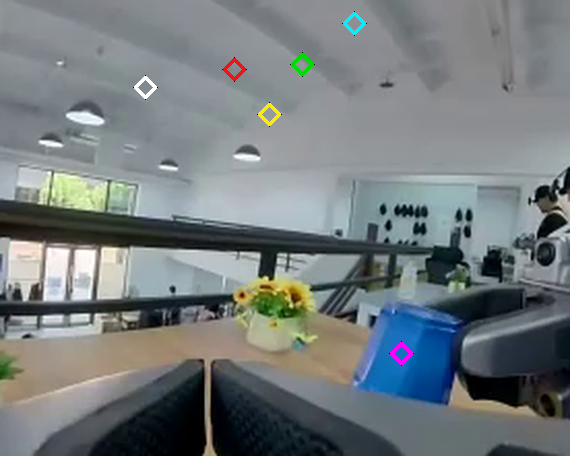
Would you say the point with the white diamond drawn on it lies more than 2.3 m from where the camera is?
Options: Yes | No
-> Yes
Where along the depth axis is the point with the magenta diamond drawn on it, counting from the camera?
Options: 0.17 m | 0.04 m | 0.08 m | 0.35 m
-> 0.17 m
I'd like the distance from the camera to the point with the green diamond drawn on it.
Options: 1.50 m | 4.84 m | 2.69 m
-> 4.84 m
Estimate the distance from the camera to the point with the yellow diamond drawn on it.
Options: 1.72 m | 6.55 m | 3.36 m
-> 6.55 m
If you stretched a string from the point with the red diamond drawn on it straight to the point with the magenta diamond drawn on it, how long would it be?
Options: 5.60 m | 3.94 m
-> 5.60 m
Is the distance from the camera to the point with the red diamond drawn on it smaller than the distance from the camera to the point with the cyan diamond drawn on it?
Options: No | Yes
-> No
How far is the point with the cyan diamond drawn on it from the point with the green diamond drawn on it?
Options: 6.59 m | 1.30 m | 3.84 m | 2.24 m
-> 1.30 m
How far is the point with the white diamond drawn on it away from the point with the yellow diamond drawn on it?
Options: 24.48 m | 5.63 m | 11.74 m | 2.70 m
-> 2.70 m
